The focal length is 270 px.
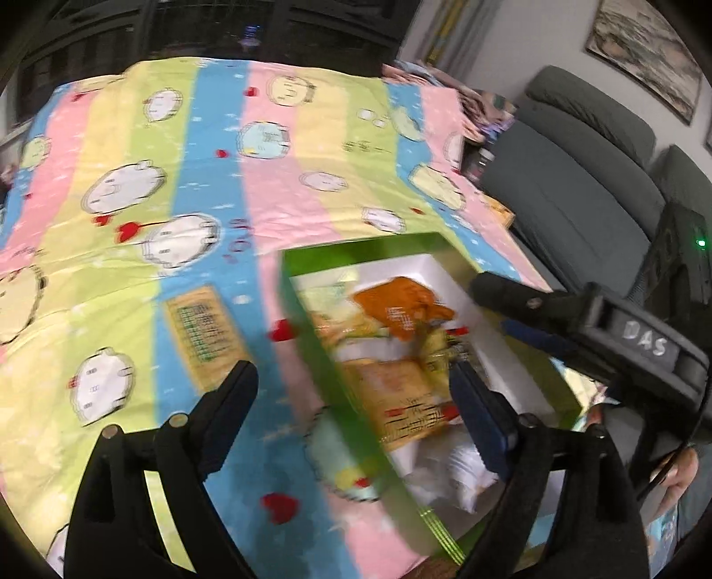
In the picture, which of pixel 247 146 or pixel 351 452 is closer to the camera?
pixel 351 452

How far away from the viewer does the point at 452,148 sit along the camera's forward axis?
66.1 cm

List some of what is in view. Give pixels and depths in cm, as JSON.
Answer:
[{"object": "orange bag", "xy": [401, 299], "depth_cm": 25.0}, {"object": "flat cracker pack", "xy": [203, 330], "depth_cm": 20.5}, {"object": "green box", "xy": [321, 339], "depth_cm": 17.4}, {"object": "yellow pack", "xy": [401, 401], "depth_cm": 19.5}, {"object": "grey sofa", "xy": [570, 187], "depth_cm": 57.6}, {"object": "cartoon-print cloth", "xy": [267, 178], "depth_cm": 42.4}]

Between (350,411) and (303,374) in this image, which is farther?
(303,374)

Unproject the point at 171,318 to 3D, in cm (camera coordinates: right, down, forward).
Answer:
(-16.3, 2.4, 20.1)

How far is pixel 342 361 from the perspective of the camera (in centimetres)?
24.1

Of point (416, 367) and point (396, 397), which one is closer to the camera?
point (396, 397)

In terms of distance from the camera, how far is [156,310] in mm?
216

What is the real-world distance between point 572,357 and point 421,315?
142mm

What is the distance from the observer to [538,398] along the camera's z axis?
0.228m

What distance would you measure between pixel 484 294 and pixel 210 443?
0.439 ft

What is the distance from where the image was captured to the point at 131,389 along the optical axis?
16.1 centimetres

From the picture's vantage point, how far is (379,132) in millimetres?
554

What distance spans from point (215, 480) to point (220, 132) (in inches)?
22.00

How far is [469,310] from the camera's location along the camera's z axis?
299mm

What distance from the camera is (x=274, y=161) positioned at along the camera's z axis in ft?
1.556

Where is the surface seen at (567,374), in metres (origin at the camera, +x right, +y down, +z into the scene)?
(0.356, 0.140, 0.343)
